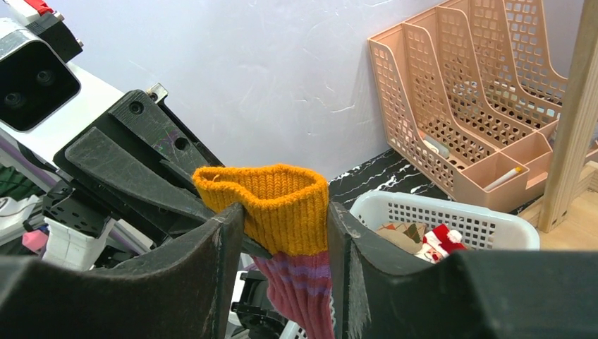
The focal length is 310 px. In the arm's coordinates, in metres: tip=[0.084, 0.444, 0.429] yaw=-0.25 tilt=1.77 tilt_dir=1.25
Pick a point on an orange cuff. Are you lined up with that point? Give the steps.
Orange cuff: pixel (271, 198)
Spot straight below the gripper: (283, 208)
Error right in the image ≈ -0.004 m
Error up in the image ≈ 0.002 m
Image right, in the arm's axes = (cos(yaw), sin(yaw)) = (cos(-0.25), sin(-0.25)) = (0.969, -0.247)
Image up, in the arm's axes = (-sin(yaw), cos(yaw)) = (0.247, 0.969)
Move = error right × image right + error up × image up = -0.004 × (0.969, -0.247) + 0.002 × (0.247, 0.969) = (-0.003, 0.003) m
Target = tip + move = (0.084, 0.444) + (-0.003, 0.003) = (0.081, 0.447) m
Length of the move = √((-0.003)² + 0.003²) = 0.004 m
Lined up (within 0.02 m)? 0.004 < 0.02, so yes
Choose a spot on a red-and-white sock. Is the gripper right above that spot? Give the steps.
Red-and-white sock: pixel (442, 238)
Spot straight below the gripper: (283, 208)
Error right in the image ≈ 0.134 m
Error up in the image ≈ 0.200 m (measured parallel to the ground, though from here the point appears below the landing spot)
Image right, in the arm's axes = (cos(yaw), sin(yaw)) = (cos(-0.25), sin(-0.25)) = (0.969, -0.247)
Image up, in the arm's axes = (-sin(yaw), cos(yaw)) = (0.247, 0.969)
Move = error right × image right + error up × image up = 0.134 × (0.969, -0.247) + 0.200 × (0.247, 0.969) = (0.179, 0.161) m
Target = tip + move = (0.084, 0.444) + (0.179, 0.161) = (0.263, 0.605) m
Length of the move = √(0.179² + 0.161²) = 0.241 m
Lined up (within 0.02 m)? 0.241 ≥ 0.02, so no
